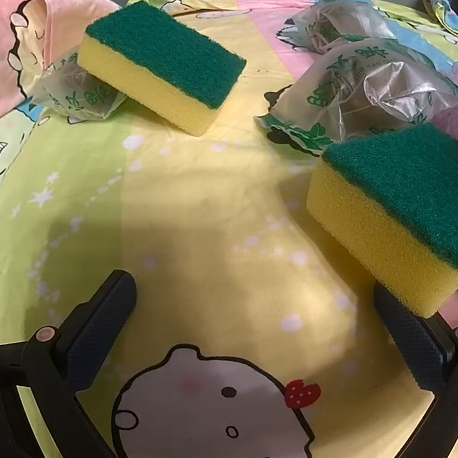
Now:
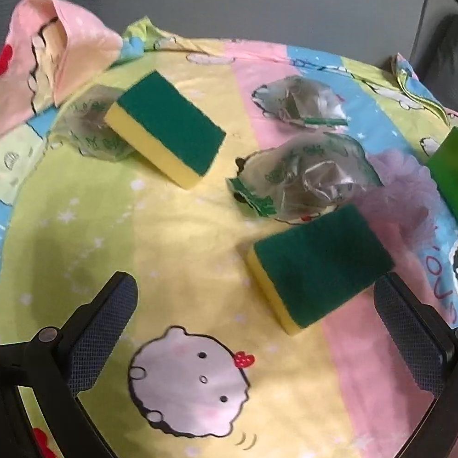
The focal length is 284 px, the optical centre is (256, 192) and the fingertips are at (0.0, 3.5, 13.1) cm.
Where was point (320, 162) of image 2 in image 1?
[384, 63]
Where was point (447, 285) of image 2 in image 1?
out of view
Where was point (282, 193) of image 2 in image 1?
[337, 113]
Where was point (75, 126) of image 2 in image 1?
[54, 88]
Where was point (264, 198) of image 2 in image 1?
[311, 129]
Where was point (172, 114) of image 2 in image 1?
[165, 39]
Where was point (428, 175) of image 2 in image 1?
out of view
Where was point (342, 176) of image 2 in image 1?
[418, 82]
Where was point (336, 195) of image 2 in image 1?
[415, 111]
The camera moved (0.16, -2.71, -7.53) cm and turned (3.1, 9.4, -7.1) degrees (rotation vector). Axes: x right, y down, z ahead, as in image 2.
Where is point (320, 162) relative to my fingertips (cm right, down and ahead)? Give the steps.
In image 1: (384, 63)
Lens distortion: too large to triangulate
Estimated depth ~ 20.8 cm
Right of the camera ~ 4.8 cm
Down from the camera ~ -2.3 cm
From the fingertips = (right, down, depth) - fingertips = (4.8, -2.3, 20.8) - (0.0, 3.5, 13.1) = (4.8, -5.8, 7.7) cm
Between the fingers? no
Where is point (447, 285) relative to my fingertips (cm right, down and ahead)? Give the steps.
In image 1: out of view, so can't triangulate
Estimated depth ~ 21.6 cm
Right of the camera ~ 18.3 cm
Down from the camera ~ 8.9 cm
From the fingertips = (right, down, depth) - fingertips = (18.3, 8.9, 21.6) - (0.0, 3.5, 13.1) = (18.3, 5.4, 8.5) cm
Between the fingers? no
